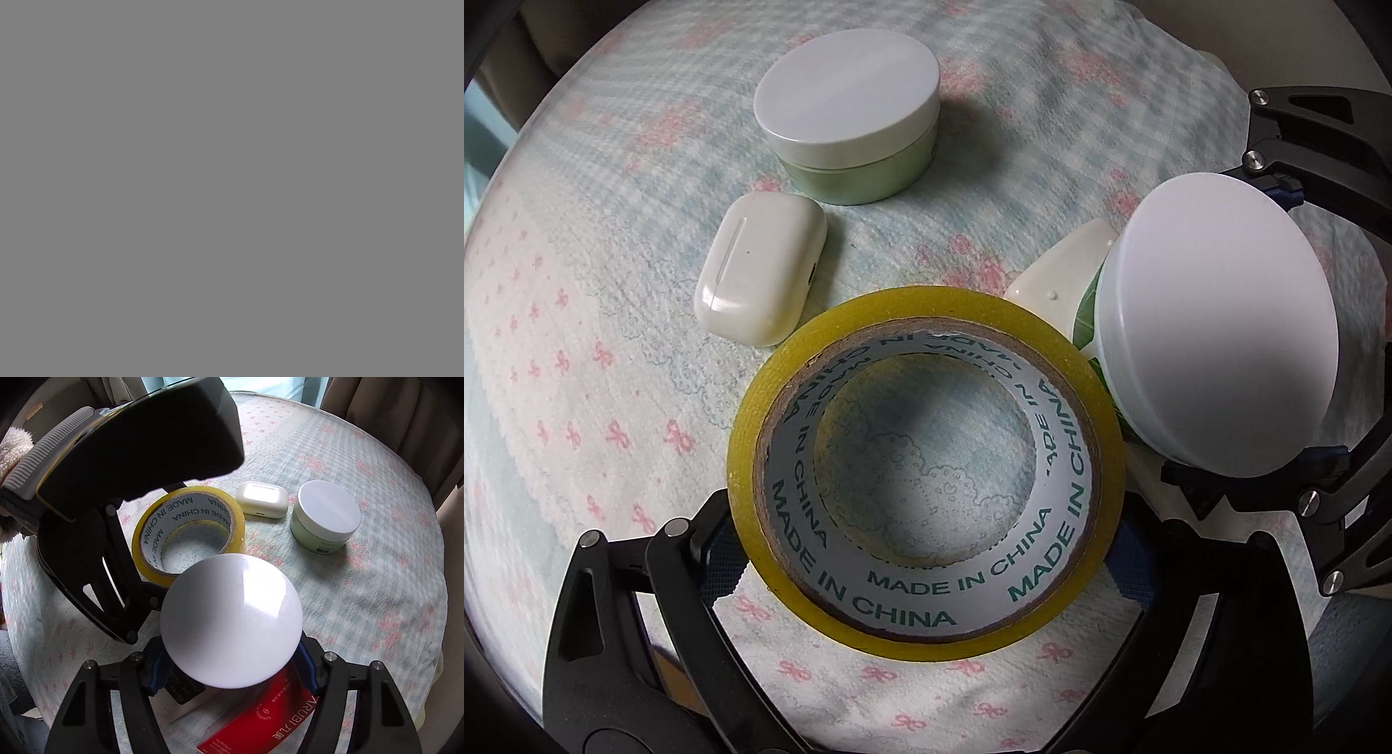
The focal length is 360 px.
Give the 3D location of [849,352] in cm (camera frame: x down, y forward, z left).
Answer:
(-0.4, 7.8, 1.7)

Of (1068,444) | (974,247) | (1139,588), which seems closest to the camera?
(1139,588)

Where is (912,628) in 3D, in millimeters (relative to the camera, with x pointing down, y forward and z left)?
(66, 75, 4)

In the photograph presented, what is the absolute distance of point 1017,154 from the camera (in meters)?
0.139

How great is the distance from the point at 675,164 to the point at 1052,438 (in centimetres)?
19.4

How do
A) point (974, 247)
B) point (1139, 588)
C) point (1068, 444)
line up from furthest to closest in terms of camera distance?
1. point (974, 247)
2. point (1068, 444)
3. point (1139, 588)

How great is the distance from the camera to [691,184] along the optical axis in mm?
115

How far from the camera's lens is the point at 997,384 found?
11.5 cm

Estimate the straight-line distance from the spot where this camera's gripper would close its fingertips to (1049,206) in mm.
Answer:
117

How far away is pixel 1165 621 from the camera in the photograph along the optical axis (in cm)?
4.2

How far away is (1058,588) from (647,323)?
16.1cm

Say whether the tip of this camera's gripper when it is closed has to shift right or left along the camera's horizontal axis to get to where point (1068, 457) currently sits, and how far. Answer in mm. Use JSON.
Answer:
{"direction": "right", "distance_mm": 38}

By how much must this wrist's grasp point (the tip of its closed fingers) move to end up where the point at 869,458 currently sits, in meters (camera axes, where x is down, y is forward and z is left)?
(-0.007, -0.021, 0.018)

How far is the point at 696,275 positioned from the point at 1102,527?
154 mm

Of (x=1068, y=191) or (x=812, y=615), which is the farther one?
(x=1068, y=191)

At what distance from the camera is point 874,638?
71 mm

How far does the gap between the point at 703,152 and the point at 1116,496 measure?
0.205 meters

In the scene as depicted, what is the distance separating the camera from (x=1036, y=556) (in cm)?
8.8

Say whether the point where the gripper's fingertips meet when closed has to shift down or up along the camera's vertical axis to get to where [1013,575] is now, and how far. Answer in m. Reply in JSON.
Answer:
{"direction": "down", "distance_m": 0.023}

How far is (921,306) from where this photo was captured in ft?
0.254

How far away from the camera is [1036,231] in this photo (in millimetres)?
131

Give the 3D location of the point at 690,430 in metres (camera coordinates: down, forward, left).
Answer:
(0.020, 0.103, 0.081)

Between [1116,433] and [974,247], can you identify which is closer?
[1116,433]

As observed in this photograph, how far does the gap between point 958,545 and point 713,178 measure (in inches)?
6.75

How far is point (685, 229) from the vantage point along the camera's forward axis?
111mm

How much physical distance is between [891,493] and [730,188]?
133 mm

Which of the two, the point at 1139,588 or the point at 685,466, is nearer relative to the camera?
the point at 1139,588
